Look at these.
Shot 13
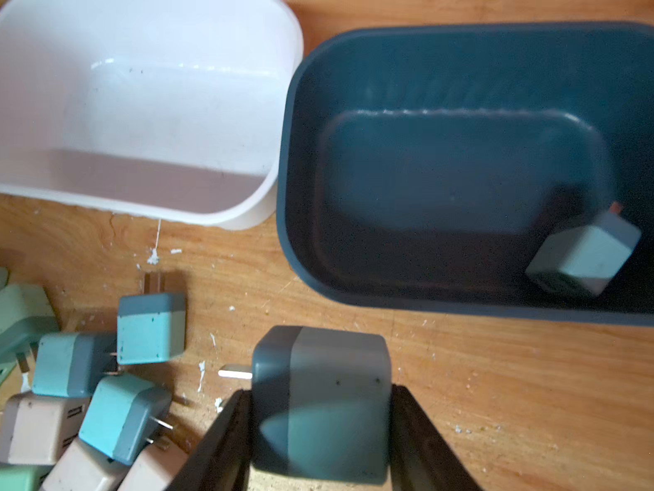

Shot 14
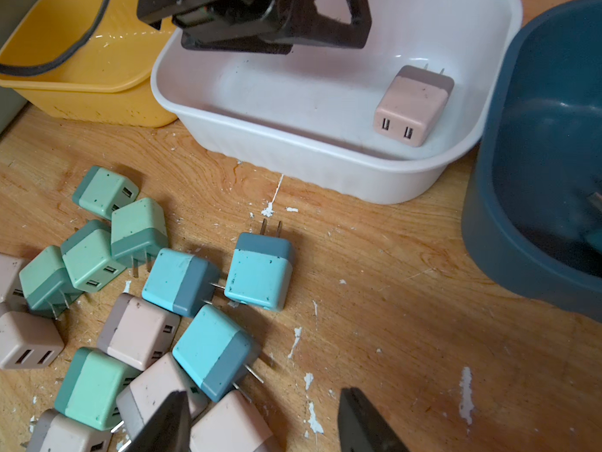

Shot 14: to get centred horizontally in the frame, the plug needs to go left.
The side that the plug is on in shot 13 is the left.
